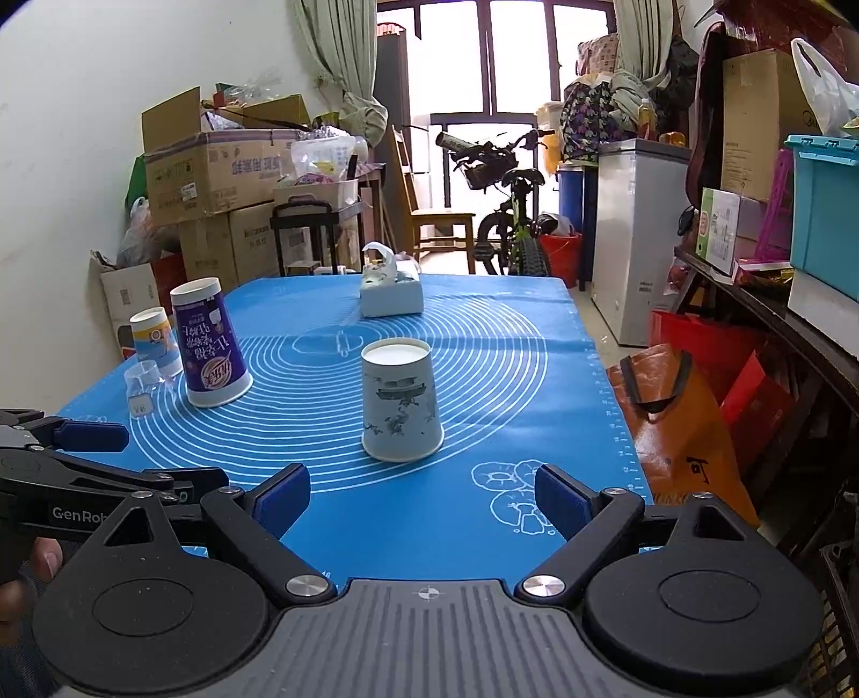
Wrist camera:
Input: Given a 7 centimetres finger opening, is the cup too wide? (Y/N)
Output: N
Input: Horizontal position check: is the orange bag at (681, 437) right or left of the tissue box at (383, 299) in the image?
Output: right
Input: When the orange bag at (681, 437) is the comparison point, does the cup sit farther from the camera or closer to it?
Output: closer
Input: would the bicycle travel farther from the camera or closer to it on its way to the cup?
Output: closer
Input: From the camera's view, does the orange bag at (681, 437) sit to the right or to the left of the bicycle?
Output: right
